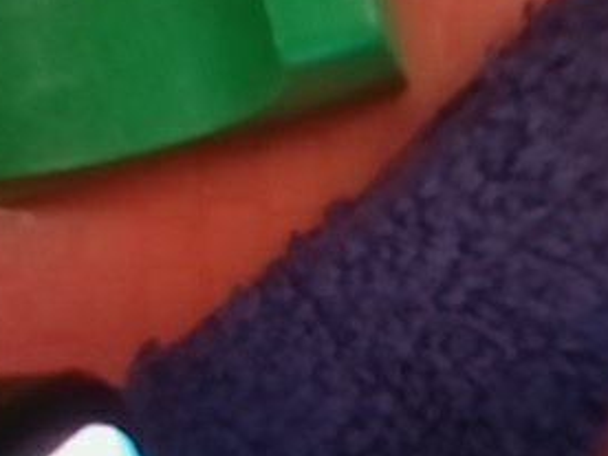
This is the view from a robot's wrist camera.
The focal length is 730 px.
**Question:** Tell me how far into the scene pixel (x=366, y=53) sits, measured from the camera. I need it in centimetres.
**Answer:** about 6.7 cm

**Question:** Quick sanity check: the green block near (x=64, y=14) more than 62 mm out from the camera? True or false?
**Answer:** true

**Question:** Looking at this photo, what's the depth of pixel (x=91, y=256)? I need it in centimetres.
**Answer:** about 9.6 cm

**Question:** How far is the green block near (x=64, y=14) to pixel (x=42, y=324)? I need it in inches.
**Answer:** about 1.5 in

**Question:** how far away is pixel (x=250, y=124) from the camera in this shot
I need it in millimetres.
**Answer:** about 84 mm

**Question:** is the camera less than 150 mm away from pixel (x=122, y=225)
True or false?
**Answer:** true

